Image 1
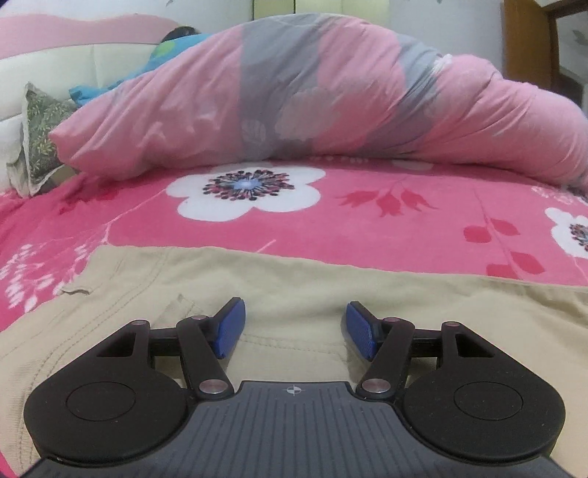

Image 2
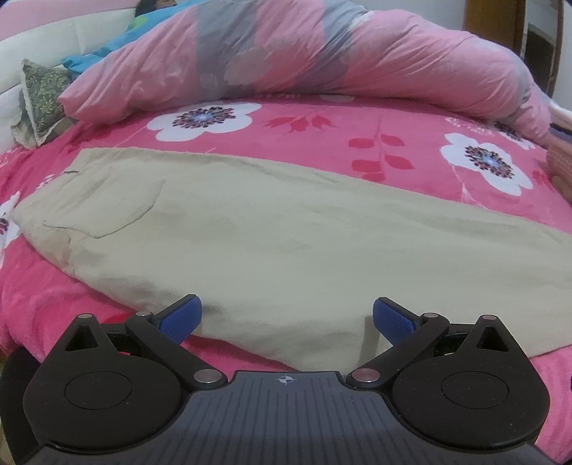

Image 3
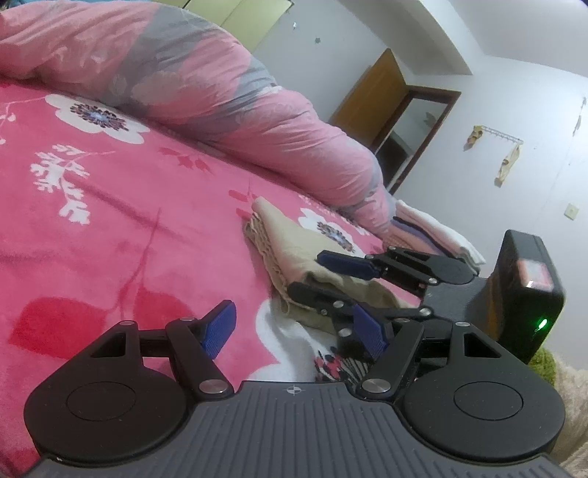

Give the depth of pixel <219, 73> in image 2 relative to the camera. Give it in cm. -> ~51.2 cm
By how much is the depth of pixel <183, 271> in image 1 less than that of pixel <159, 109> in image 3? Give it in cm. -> 35.7 cm
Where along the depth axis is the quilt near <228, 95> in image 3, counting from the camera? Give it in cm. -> ~57.8 cm
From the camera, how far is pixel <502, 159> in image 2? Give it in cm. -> ~45.3 cm
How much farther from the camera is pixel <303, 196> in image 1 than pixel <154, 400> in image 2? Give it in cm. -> 32.7 cm
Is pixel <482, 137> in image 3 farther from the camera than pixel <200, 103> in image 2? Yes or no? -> yes
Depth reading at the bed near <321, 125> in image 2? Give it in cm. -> ~48.9 cm
